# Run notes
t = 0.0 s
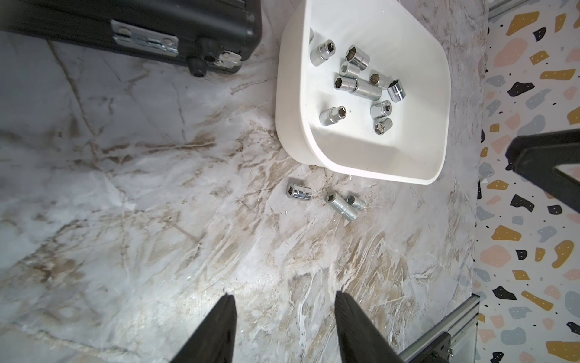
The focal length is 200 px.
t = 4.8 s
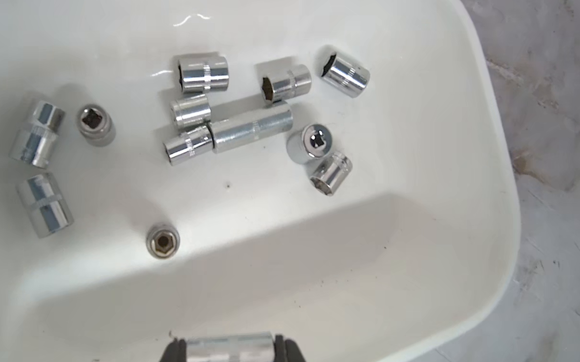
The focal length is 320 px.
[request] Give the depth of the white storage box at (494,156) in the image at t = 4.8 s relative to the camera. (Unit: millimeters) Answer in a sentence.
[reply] The distance from the camera to the white storage box at (494,156) in the image at t = 4.8 s is 169 millimetres.
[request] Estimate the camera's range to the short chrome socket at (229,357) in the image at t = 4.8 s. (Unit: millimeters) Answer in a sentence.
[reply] The picture puts the short chrome socket at (229,357) in the image at t = 4.8 s at a depth of 83 millimetres.
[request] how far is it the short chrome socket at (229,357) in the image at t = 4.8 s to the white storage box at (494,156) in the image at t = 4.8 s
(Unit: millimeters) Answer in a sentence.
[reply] The 3D distance between the short chrome socket at (229,357) in the image at t = 4.8 s and the white storage box at (494,156) in the image at t = 4.8 s comes to 148 millimetres.
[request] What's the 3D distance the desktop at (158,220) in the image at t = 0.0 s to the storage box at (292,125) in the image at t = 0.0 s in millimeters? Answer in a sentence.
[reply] The real-world distance between the desktop at (158,220) in the image at t = 0.0 s and the storage box at (292,125) in the image at t = 0.0 s is approximately 129 millimetres.
